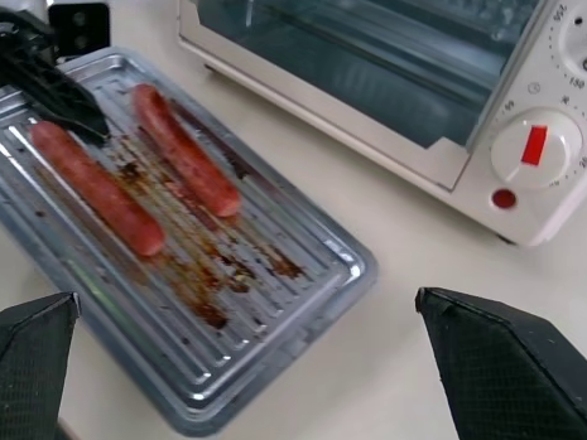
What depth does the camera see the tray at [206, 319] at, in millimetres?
249 millimetres
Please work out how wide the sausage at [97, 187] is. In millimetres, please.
21 millimetres
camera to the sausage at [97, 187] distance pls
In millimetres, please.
272 millimetres
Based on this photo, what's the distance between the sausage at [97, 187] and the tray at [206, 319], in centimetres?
9.5 centimetres
